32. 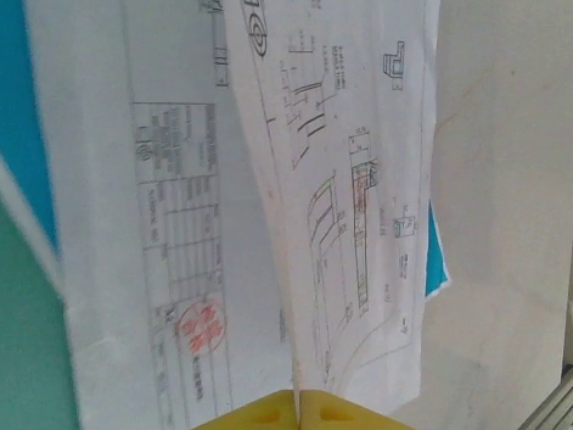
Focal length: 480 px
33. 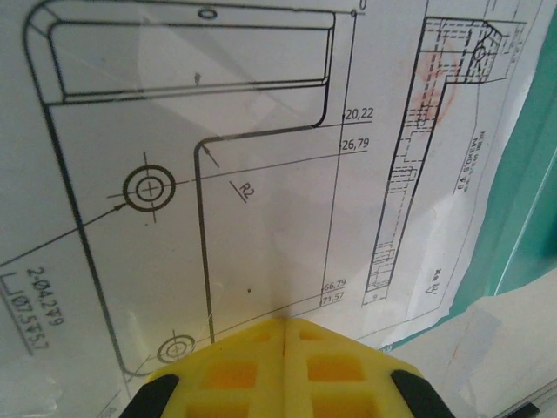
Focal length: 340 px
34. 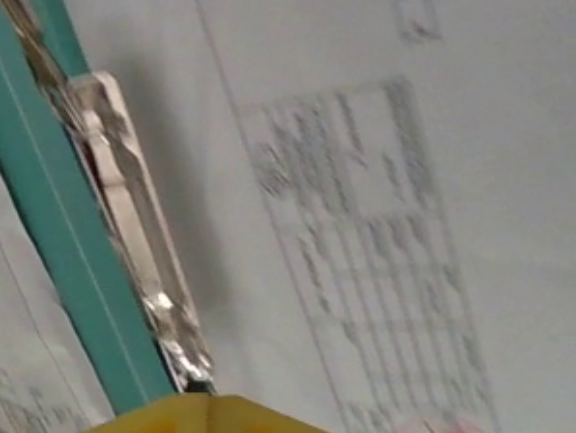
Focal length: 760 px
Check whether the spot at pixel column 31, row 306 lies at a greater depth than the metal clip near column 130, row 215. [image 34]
yes
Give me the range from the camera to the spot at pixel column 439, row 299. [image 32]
0.321m
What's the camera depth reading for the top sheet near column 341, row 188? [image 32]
0.234m
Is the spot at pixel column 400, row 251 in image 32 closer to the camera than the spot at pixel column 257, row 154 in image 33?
no
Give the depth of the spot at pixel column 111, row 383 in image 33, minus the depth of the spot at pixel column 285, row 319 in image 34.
-0.103m
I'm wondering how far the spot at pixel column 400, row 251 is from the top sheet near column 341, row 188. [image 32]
0.070m
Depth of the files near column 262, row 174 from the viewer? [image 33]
0.067m
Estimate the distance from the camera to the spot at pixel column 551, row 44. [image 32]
0.379m
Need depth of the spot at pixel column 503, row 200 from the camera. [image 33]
0.120m
